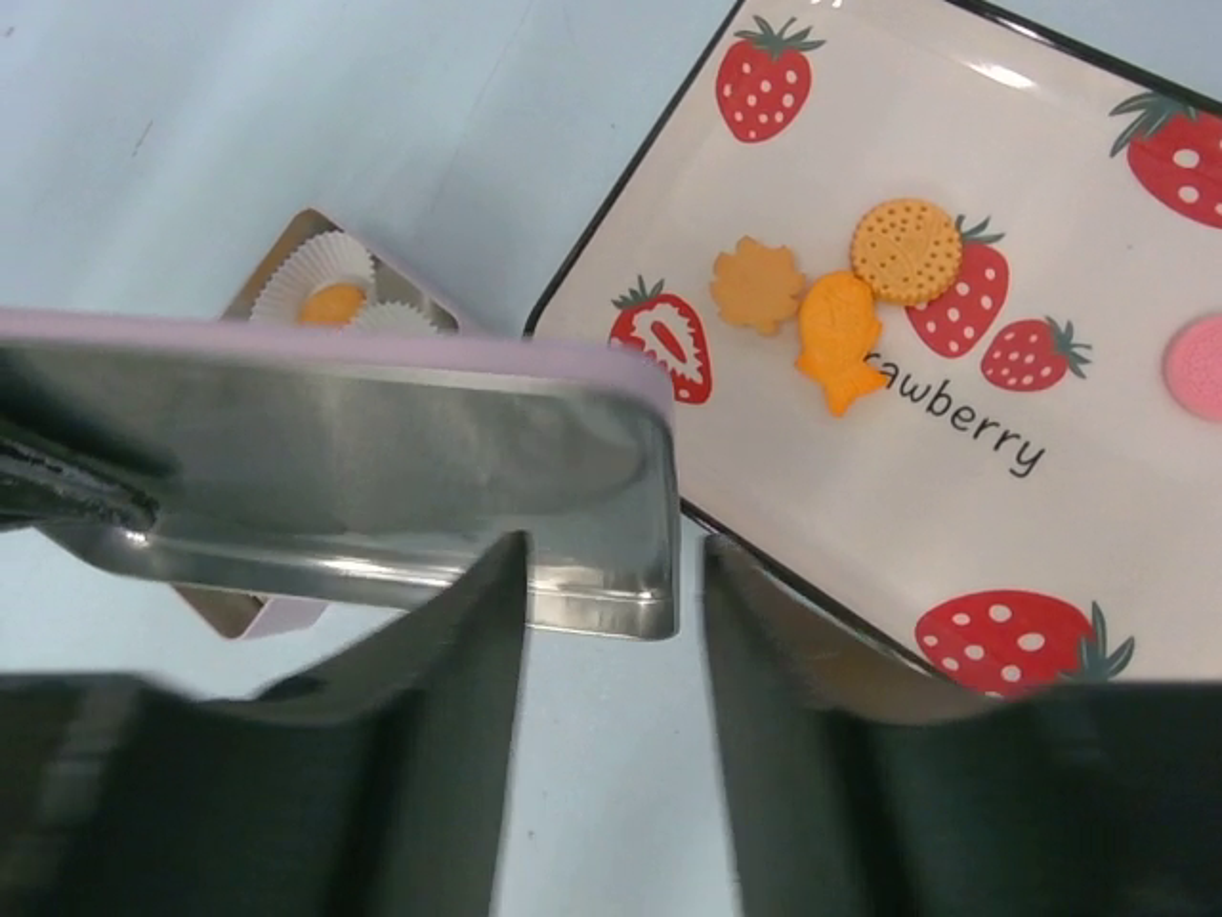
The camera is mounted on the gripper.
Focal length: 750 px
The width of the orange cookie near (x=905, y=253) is 47 mm.
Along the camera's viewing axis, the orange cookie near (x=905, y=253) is 329 mm out.
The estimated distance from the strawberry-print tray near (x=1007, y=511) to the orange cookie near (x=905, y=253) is 121 mm.
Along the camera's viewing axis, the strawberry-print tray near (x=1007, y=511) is 320 mm out.
